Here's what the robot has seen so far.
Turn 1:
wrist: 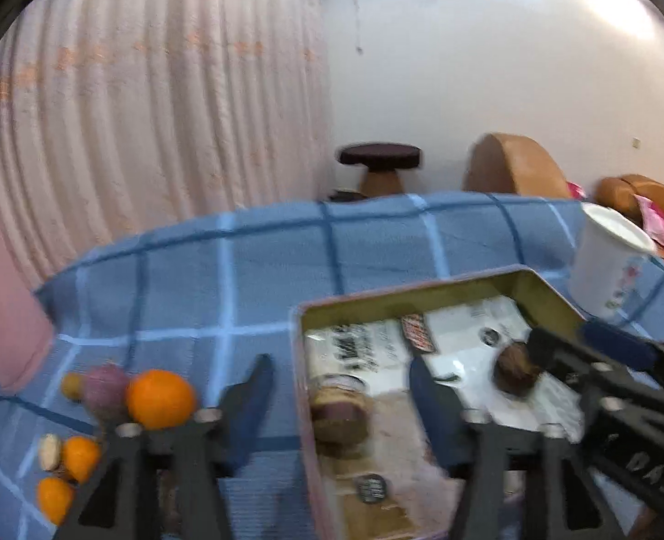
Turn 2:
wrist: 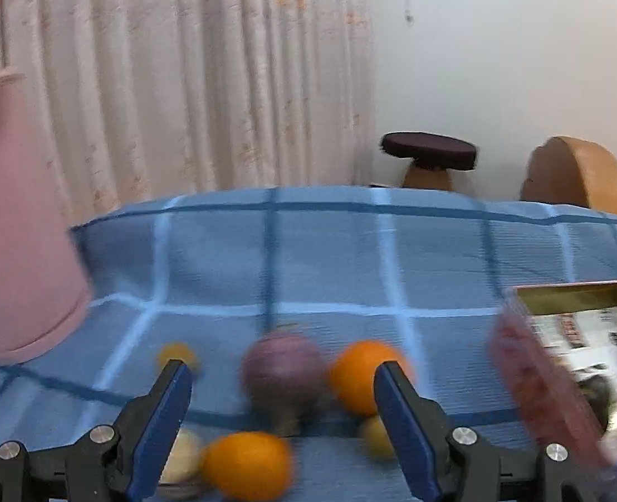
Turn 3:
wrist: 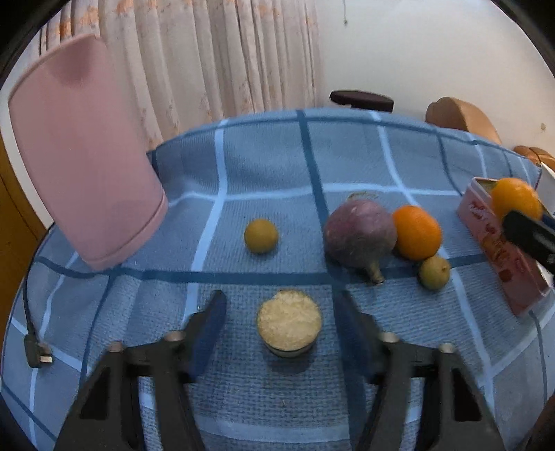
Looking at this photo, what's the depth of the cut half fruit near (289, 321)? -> 10.1 centimeters
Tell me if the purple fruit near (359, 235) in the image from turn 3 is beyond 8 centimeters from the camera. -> yes
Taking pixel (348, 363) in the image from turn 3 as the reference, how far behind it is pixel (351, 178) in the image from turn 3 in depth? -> 11.2 centimeters
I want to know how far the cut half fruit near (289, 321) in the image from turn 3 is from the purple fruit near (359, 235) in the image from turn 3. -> 6.5 centimeters
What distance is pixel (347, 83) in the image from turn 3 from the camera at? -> 185.2 centimeters
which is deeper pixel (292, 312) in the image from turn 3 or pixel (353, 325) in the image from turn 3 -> pixel (292, 312) in the image from turn 3
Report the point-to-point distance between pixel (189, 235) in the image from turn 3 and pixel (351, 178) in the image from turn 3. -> 17.7 centimeters
